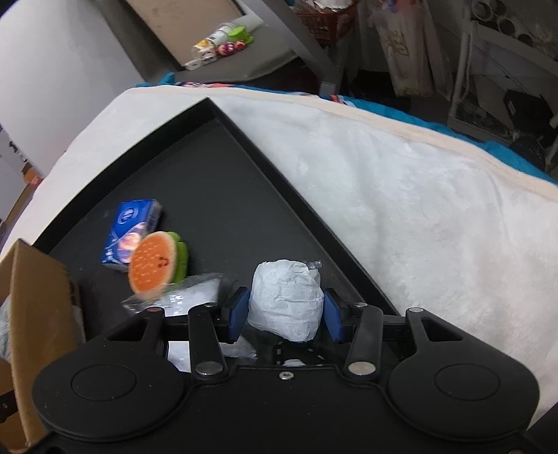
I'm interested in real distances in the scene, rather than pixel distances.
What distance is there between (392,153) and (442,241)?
84 millimetres

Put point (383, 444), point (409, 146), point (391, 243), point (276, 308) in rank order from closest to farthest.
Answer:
1. point (383, 444)
2. point (276, 308)
3. point (391, 243)
4. point (409, 146)

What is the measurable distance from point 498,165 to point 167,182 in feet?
1.019

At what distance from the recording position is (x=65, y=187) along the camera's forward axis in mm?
336

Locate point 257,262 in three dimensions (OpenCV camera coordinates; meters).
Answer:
(-0.019, 0.021, 0.181)

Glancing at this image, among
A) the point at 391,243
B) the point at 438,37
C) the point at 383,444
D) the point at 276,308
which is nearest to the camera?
the point at 383,444

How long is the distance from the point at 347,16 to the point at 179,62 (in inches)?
16.56

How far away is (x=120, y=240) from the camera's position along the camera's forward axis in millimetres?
193

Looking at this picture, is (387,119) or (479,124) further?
(479,124)

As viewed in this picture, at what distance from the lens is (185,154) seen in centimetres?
25.6

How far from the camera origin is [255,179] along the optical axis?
21.8 centimetres

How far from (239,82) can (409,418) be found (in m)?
0.454

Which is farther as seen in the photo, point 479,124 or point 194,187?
point 479,124

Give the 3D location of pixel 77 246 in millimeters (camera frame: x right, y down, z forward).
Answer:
(-243, 18, 234)

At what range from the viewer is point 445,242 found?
5.95 inches

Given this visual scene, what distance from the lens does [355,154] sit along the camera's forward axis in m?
0.203

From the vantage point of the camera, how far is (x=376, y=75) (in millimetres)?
565

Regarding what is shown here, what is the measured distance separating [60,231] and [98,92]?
1255mm

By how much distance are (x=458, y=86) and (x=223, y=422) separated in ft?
1.889

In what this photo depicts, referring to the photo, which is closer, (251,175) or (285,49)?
(251,175)

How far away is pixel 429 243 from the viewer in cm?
15.4

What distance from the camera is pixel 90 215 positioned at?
25.2 cm

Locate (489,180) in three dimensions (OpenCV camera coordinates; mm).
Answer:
(163, -41, 159)
